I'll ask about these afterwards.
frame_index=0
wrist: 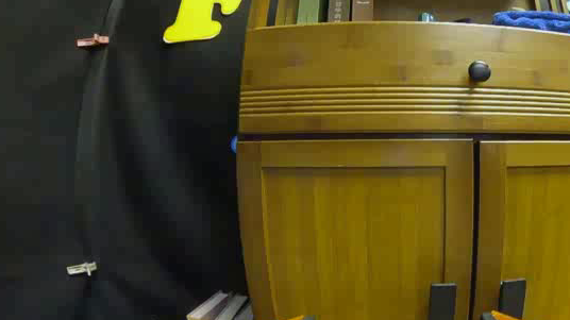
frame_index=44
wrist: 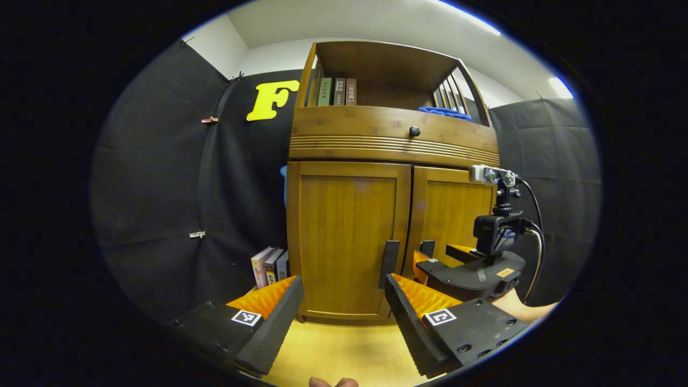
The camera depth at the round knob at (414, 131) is three hundred thirty-four millimetres.
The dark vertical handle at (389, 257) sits three hundred forty-nine millimetres from the camera.
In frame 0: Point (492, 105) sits three hundred thirty millimetres from the camera.
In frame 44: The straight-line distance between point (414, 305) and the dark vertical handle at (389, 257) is two hundred eighty millimetres.
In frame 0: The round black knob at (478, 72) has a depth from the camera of three hundred nineteen millimetres.
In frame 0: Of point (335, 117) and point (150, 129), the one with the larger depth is point (150, 129).
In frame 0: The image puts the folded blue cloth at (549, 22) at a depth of three hundred sixty-seven millimetres.
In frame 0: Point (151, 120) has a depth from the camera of nine hundred thirty millimetres.
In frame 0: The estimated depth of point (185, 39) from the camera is nine hundred ten millimetres.
